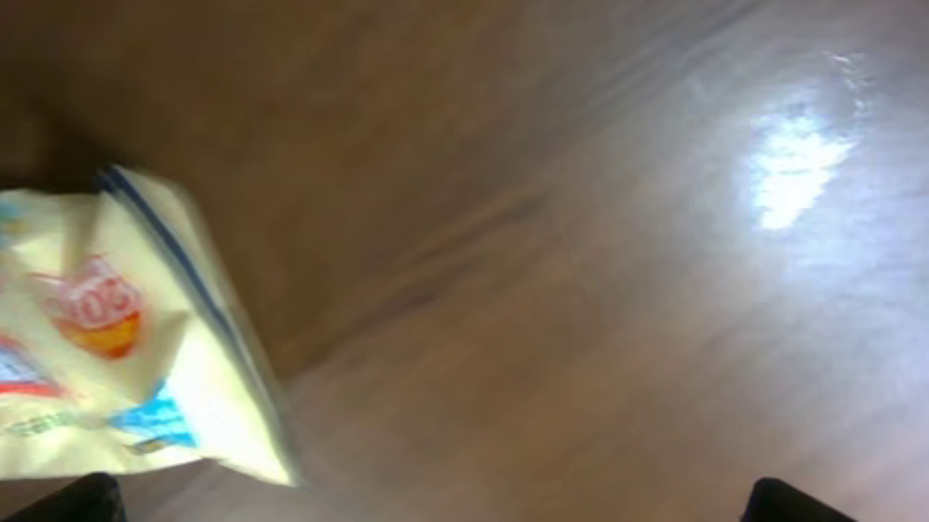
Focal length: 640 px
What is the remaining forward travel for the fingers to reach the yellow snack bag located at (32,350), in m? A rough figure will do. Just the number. 0.09
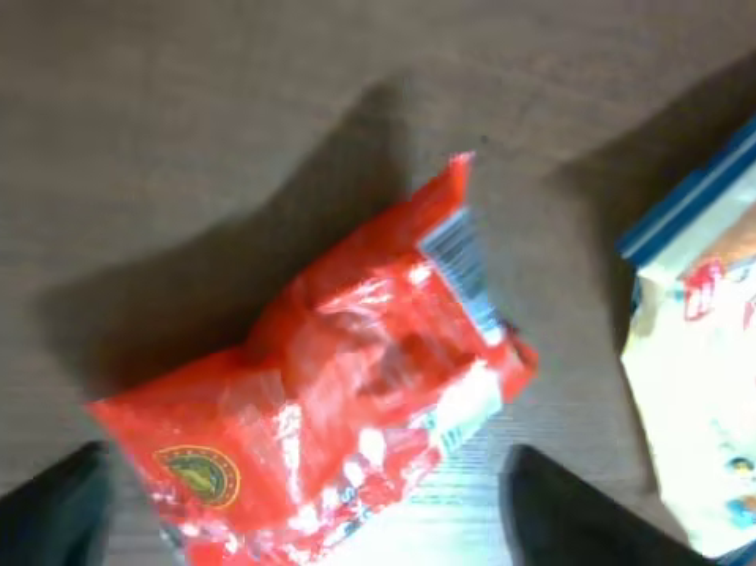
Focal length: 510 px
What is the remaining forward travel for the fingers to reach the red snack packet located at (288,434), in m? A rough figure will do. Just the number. 0.06
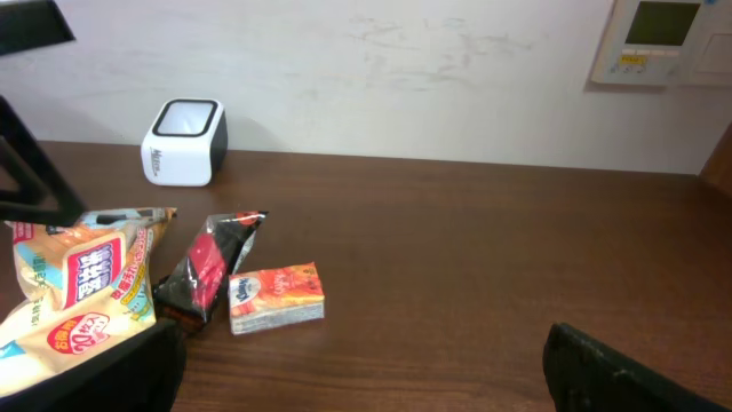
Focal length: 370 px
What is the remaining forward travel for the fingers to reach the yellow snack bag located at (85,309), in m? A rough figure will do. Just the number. 0.14
